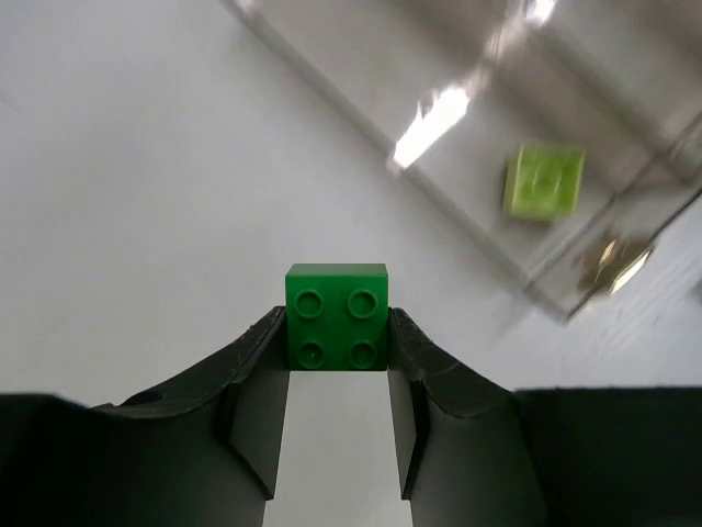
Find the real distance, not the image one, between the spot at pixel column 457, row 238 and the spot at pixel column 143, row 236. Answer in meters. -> 0.19
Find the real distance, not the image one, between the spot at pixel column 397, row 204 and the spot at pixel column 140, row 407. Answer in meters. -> 0.20
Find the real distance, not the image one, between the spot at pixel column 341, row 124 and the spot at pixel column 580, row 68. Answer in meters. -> 0.13
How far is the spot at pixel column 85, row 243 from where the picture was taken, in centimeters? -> 26
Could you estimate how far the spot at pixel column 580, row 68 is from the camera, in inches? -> 9
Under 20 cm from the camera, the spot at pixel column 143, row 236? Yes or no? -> no
